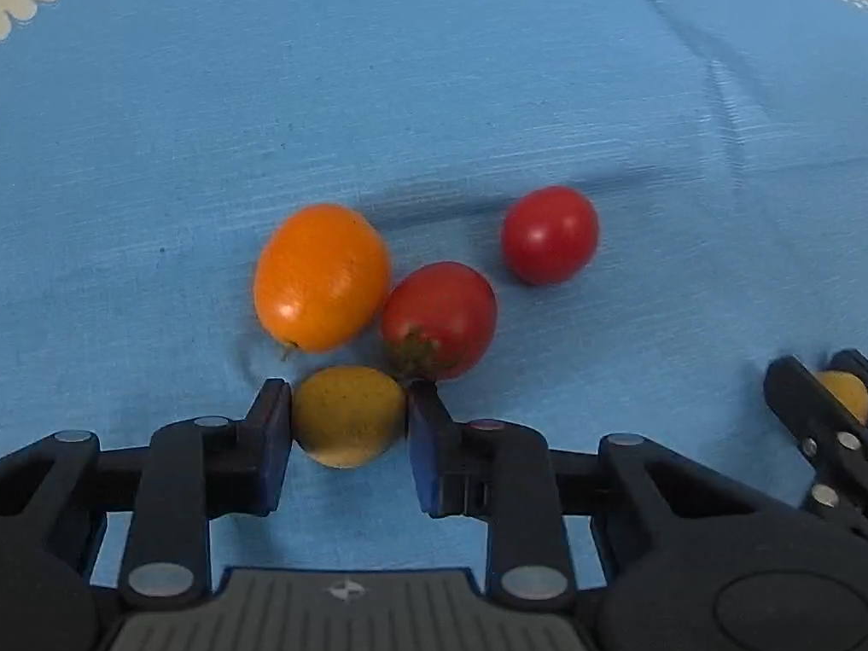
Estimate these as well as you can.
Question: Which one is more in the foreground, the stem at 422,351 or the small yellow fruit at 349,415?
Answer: the small yellow fruit

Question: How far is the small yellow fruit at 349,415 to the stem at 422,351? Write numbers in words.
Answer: three centimetres

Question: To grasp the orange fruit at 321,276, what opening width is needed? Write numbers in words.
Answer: three centimetres

